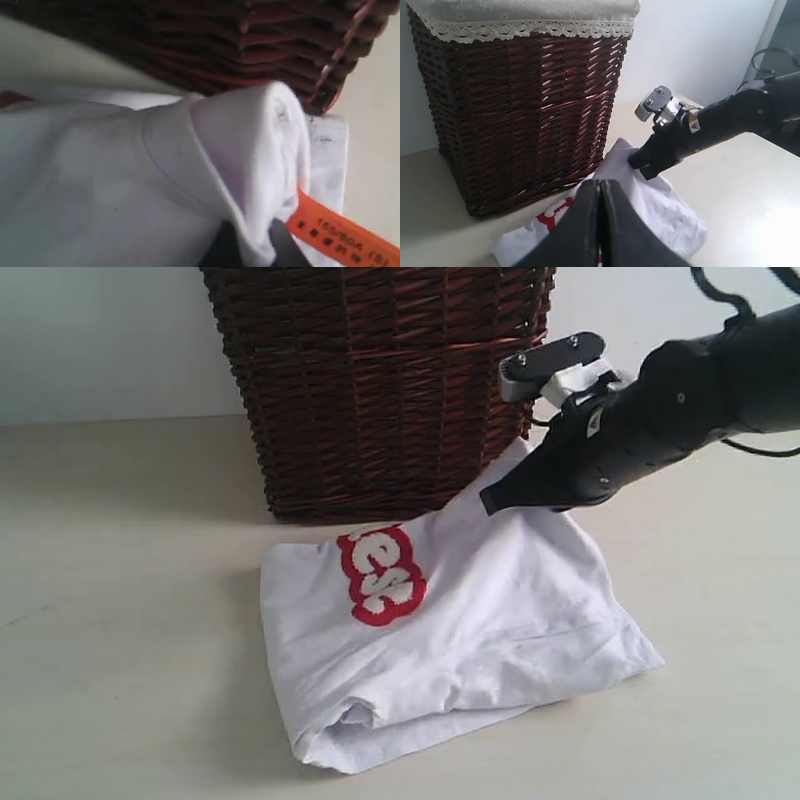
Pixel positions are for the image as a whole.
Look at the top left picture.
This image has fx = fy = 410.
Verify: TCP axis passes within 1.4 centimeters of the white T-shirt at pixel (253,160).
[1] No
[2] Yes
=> 1
